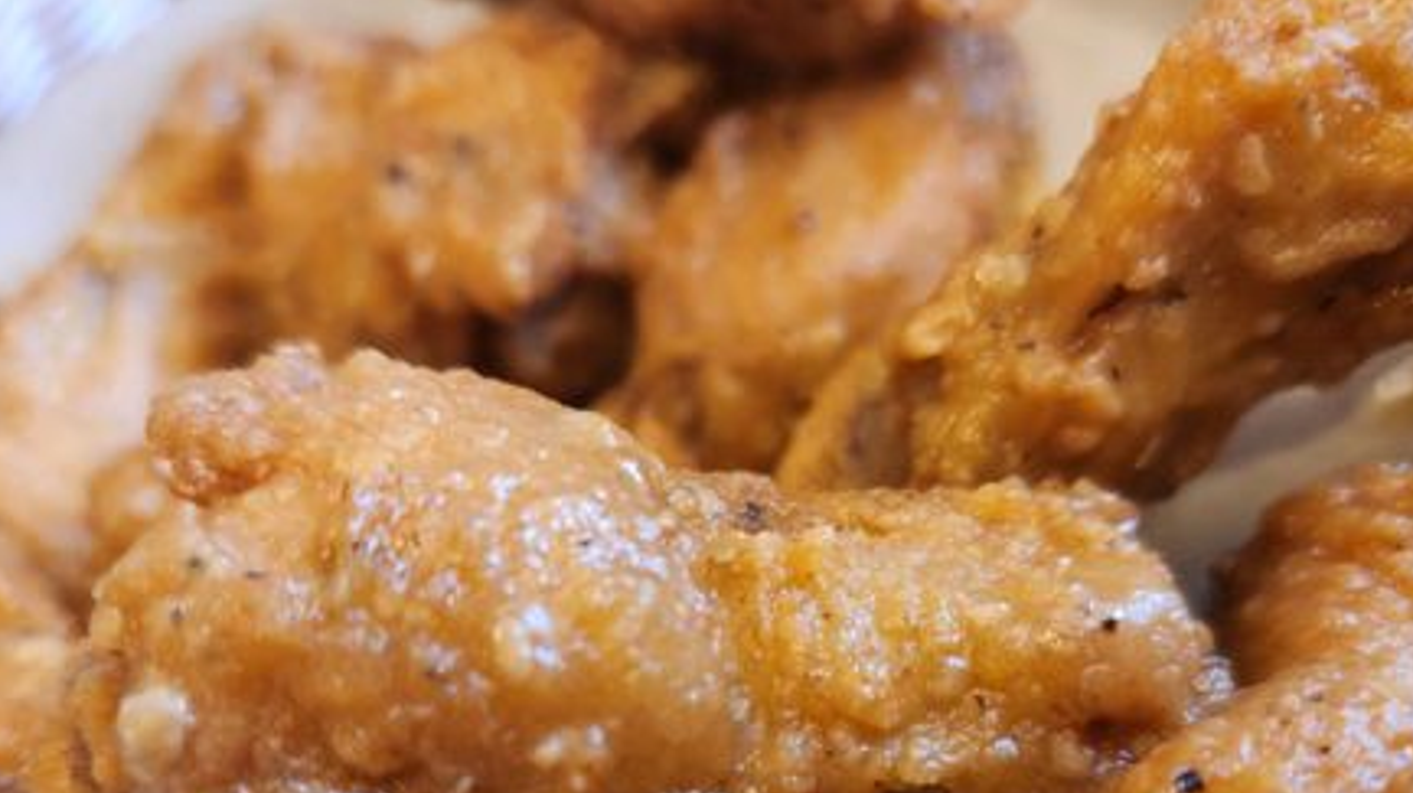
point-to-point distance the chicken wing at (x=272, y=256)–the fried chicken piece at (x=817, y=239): 58 millimeters
